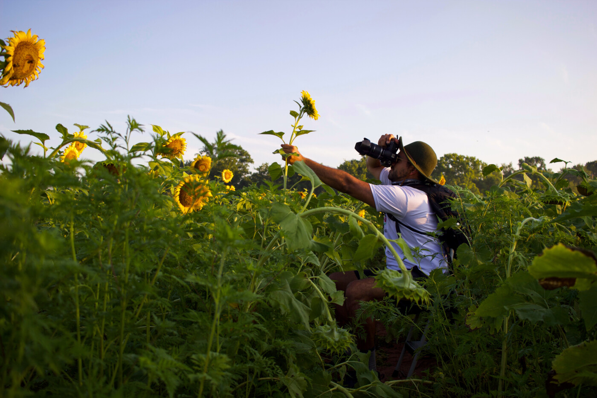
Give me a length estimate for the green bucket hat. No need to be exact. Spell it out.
Thirty-four centimetres.

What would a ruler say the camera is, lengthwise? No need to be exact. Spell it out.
Twenty-five centimetres.

